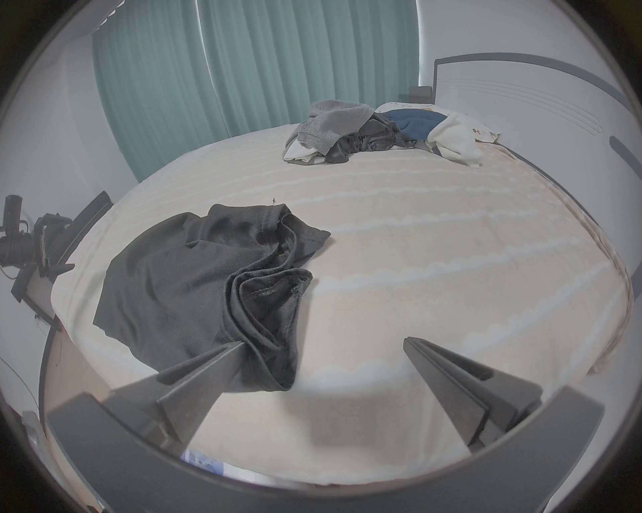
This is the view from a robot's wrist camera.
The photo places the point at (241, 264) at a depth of 15.7 cm.
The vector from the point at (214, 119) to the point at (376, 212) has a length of 185.1 cm.
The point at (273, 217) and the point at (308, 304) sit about 9.0 cm from each other.
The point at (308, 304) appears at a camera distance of 14.3 cm.
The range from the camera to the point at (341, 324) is 12.8 cm.
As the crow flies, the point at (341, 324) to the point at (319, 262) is 6.7 cm.
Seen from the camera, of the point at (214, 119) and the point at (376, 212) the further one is the point at (214, 119).
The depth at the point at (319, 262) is 17.3 cm.
